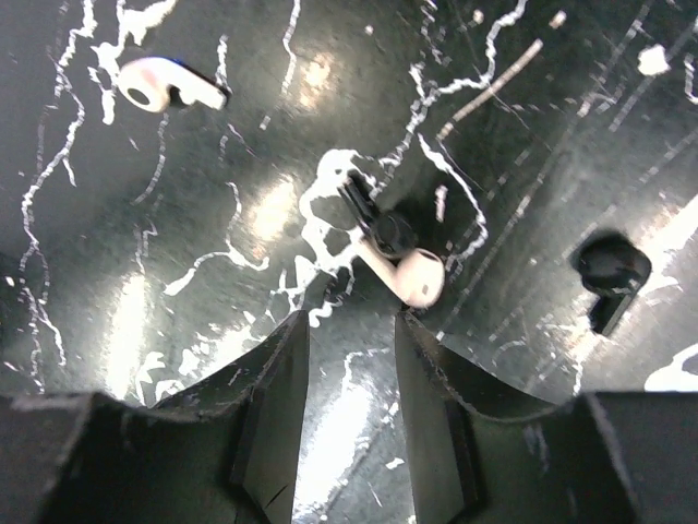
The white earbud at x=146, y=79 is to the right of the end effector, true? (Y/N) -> N
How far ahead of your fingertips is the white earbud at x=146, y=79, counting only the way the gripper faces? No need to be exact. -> ~5 cm
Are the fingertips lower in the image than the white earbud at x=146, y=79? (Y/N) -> Y
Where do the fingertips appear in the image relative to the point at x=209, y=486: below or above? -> above
